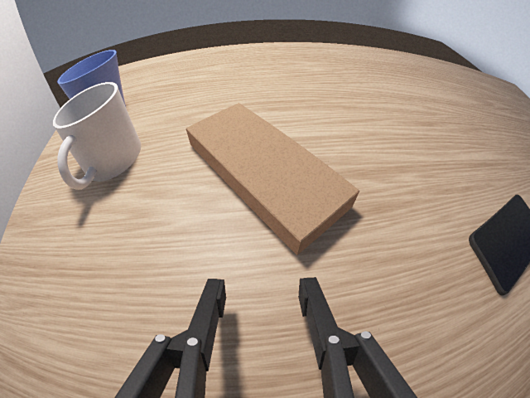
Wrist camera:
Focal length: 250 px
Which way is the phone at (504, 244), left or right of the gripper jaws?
Right.
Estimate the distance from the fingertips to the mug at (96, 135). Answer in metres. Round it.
That's about 0.20 m.
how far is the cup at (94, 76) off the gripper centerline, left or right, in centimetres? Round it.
About 20 cm left.
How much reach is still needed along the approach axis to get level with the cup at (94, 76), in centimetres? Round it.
Approx. 14 cm.
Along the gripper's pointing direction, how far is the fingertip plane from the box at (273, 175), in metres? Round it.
The box at (273, 175) is 0.07 m ahead.
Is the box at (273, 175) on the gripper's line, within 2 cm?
No.
